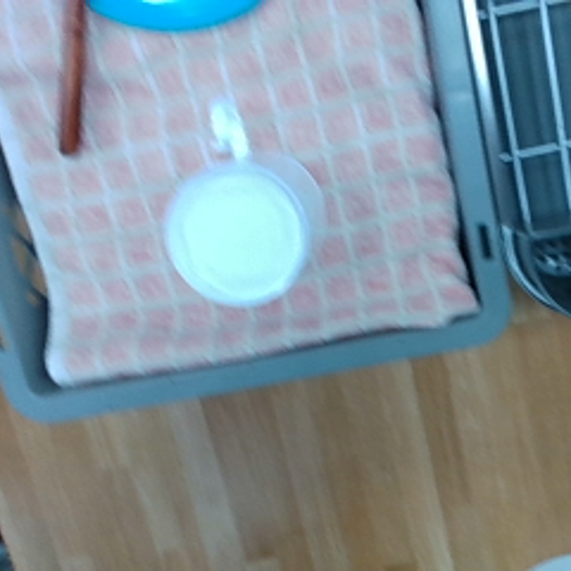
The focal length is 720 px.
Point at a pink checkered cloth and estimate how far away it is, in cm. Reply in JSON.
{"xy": [327, 79], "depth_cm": 40.8}
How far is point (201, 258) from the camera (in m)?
0.346
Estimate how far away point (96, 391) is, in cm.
42.3
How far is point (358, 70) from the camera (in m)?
0.402
